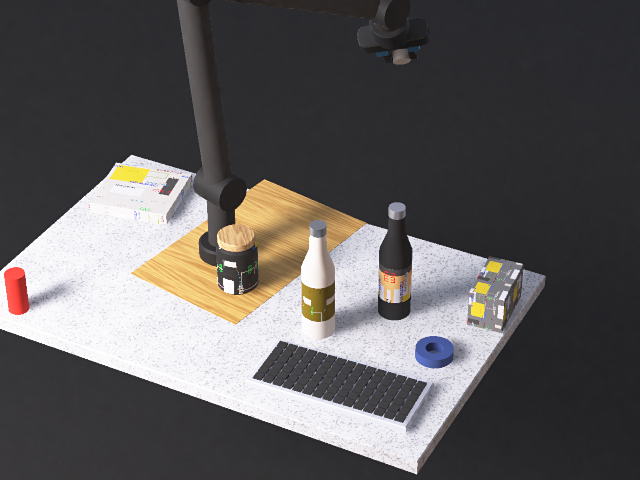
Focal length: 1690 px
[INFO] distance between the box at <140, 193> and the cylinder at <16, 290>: 1.4 feet.
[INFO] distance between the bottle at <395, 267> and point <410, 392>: 0.8 feet.
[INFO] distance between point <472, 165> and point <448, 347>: 5.7 feet.
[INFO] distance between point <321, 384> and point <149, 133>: 6.7 feet.
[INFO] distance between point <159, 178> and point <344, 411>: 2.6 feet.
